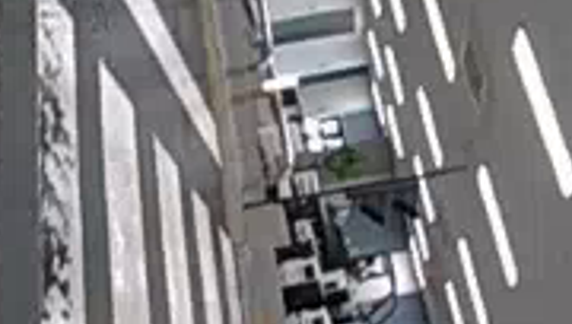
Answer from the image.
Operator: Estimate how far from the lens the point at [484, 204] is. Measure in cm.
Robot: 709 cm from the camera.
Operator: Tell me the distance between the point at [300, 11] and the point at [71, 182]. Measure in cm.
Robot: The distance is about 694 cm.
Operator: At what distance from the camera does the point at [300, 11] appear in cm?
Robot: 970 cm, roughly.
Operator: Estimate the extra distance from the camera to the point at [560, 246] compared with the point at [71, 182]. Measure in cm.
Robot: My estimate is 178 cm.
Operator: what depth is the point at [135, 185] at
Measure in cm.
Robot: It's 421 cm away.
